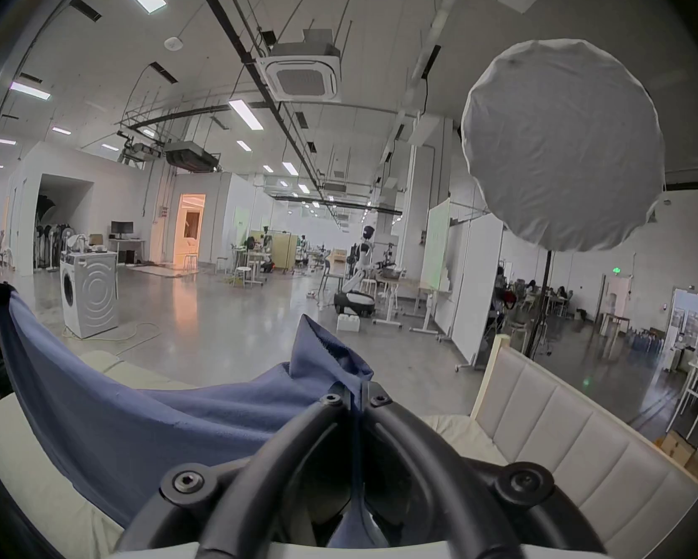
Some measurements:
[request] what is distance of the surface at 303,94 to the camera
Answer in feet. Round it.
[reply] 9 ft.
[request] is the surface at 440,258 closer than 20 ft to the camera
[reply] Yes.
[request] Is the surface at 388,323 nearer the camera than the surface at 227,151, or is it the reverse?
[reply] The surface at 388,323.
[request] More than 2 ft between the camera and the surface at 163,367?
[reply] Yes.
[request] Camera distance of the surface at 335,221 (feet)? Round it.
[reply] 23 ft.
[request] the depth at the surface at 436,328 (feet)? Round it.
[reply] 12 ft.
